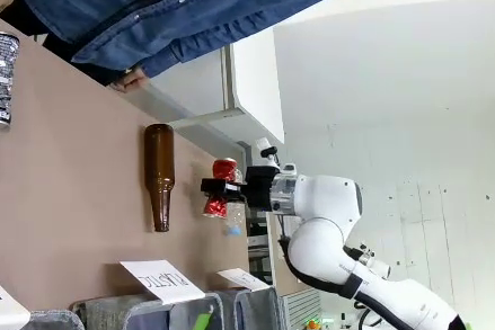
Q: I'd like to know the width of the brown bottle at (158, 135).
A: Somewhere near 5.3 centimetres.
